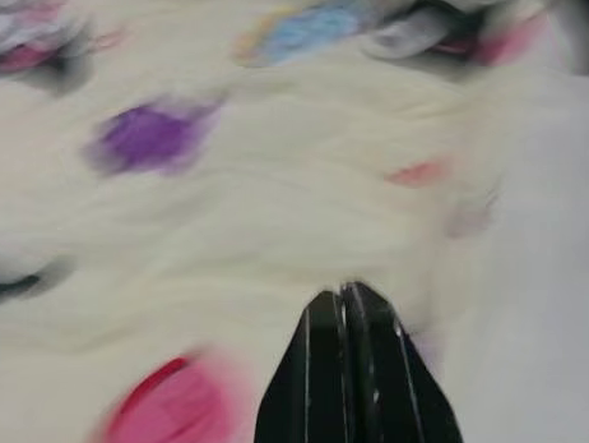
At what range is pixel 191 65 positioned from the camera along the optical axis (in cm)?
50.5

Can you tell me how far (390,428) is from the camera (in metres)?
0.071

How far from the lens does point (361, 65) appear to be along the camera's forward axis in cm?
44.6

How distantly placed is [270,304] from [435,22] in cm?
32.9

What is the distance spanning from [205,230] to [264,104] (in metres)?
0.147

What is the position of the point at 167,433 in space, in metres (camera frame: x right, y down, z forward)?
(-0.059, 0.099, 0.245)

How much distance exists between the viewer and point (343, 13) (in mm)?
508

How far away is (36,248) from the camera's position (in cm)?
35.2

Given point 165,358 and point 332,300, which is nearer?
point 332,300

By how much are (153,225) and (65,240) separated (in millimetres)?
61

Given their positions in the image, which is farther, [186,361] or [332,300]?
[186,361]

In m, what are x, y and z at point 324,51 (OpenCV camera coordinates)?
(0.028, -0.156, 0.469)

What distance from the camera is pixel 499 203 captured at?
1.038ft

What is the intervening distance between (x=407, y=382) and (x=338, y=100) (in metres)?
0.370

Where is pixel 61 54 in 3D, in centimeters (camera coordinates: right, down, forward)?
(-25.6, -18.4, 56.8)

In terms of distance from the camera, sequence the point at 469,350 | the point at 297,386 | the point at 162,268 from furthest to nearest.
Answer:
1. the point at 162,268
2. the point at 469,350
3. the point at 297,386

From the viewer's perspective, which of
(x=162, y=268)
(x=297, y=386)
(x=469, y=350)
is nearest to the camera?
(x=297, y=386)

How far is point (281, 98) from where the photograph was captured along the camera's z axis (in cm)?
44.1

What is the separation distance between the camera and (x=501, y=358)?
0.801 feet

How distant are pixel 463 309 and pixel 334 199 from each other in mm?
118

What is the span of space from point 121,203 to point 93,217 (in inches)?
0.87

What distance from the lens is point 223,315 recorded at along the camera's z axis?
0.955 feet

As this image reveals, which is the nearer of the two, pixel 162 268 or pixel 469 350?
pixel 469 350
